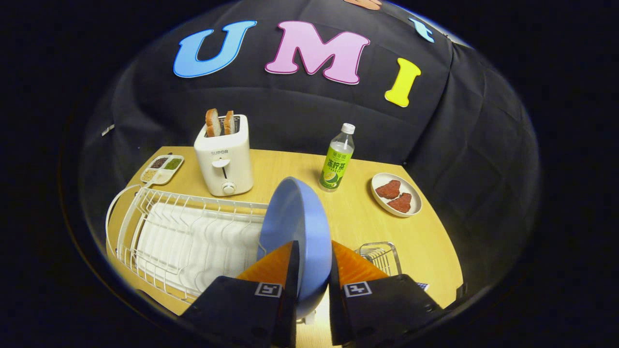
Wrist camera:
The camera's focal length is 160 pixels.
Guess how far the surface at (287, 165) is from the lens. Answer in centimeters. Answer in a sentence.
Measured from the camera, the surface at (287, 165) is 48.3 cm away.
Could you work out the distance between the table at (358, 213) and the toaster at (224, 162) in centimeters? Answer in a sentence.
Measured point to point, the table at (358, 213) and the toaster at (224, 162) are 33.6 cm apart.
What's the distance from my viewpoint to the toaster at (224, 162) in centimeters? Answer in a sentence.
The toaster at (224, 162) appears at a camera distance of 26.1 cm.
